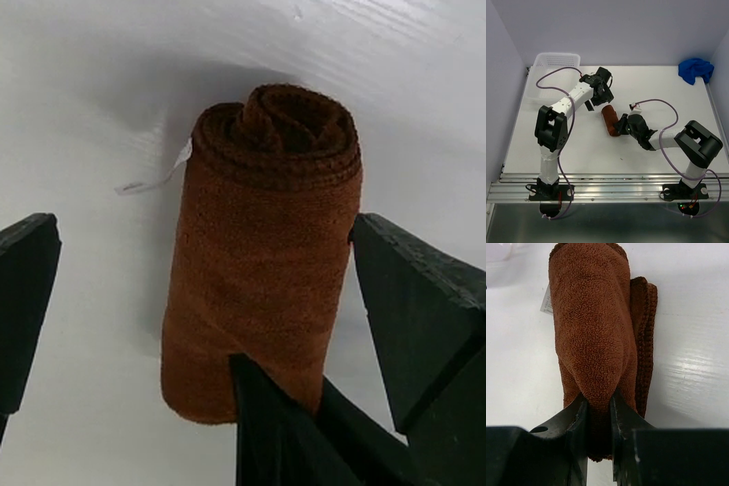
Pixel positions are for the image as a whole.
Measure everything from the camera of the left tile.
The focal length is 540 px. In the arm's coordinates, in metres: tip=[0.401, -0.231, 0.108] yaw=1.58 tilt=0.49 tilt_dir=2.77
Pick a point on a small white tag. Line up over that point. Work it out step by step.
Small white tag: at (150, 180)
Spot straight below the gripper: (170, 116)
Gap right in the picture ≈ -0.011 m
Gap up in the picture ≈ -0.031 m
Picture right, in the arm's axes = (cos(yaw), sin(yaw)) = (cos(1.58), sin(1.58)) = (-0.009, 1.000)
Picture up, in the arm's axes = (-sin(yaw), cos(yaw)) = (-1.000, -0.009)
Move = gap right * picture right + gap up * picture up = -0.011 * (-0.009, 1.000) + (-0.031) * (-1.000, -0.009) = (0.031, -0.011) m
Goal = tip + move = (0.401, -0.231) + (0.031, -0.011) = (0.432, -0.242) m
Distance to move = sqrt(0.031^2 + (-0.011)^2) = 0.033 m
Lined up already (within 0.02 m)? 0.033 >= 0.02, so no
